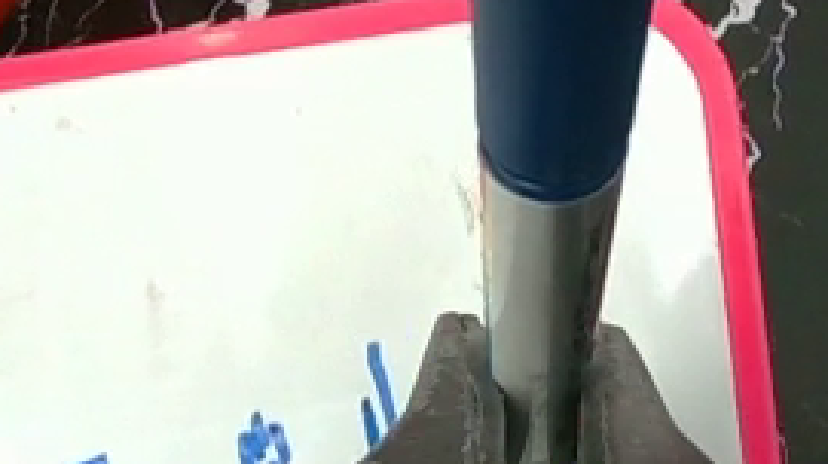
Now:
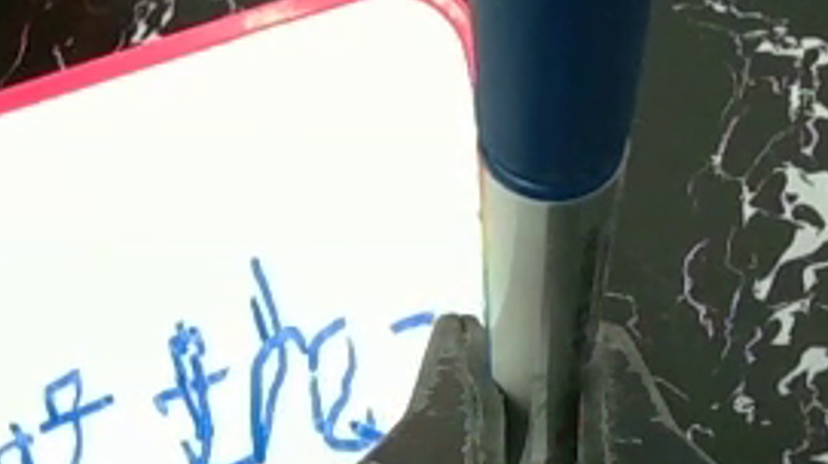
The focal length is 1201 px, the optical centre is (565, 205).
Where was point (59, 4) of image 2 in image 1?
out of view
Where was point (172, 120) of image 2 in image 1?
[316, 175]
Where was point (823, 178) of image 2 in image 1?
out of view
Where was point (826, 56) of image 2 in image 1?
out of view
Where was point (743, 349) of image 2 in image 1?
out of view
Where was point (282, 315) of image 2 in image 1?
out of view
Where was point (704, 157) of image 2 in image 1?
out of view
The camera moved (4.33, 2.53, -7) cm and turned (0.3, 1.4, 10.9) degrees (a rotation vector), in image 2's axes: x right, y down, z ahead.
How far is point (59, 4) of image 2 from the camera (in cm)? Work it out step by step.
Match in image 1: out of view, so can't triangulate
Depth ~ 66.0 cm
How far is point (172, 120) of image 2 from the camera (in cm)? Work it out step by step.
Match in image 1: (316, 175)
Lens distortion: small
With the camera's turn undone = (316, 175) rotated by (-0.3, -1.4, -10.9) degrees = (285, 232)
Shift in x = 285 - 172 = 113 px
Pixels from centre = 285 - 565 = -280 px
Depth = (focal length * move right - pixels from centre * move ahead) / shift = (1201 * 4.33 - (-280) * (-7)) / 113 = (5200.33 - 1960) / 113 = 3240.33 / 113 = 28.7 cm
